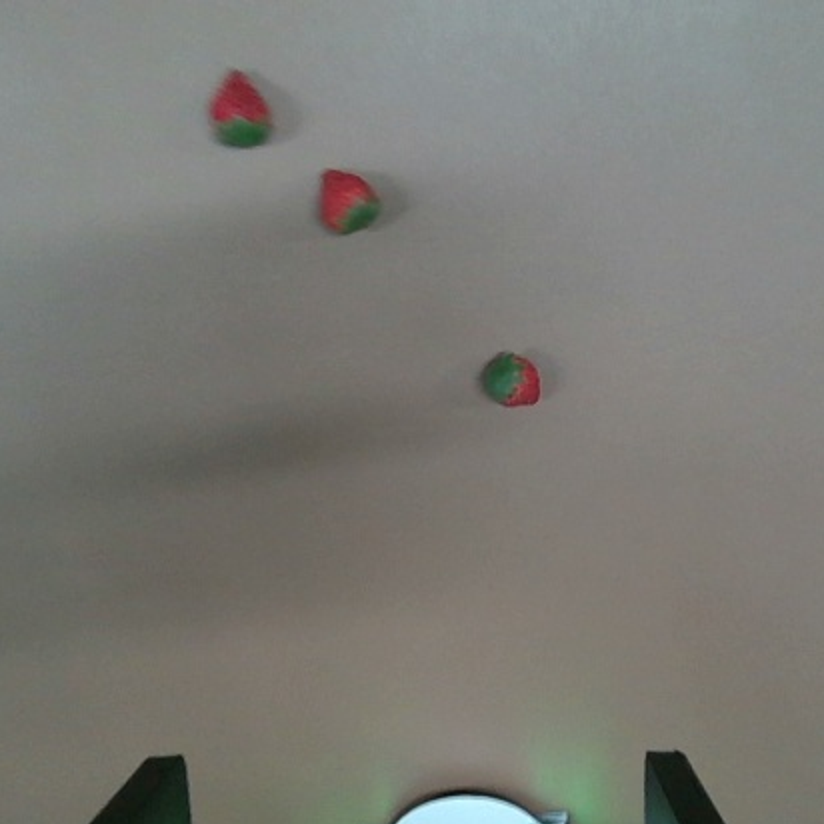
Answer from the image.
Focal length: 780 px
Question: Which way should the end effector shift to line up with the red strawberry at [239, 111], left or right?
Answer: Left.

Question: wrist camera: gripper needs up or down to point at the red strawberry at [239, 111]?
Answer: Up.

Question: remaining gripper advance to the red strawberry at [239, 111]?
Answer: Approximately 27.6 centimeters.

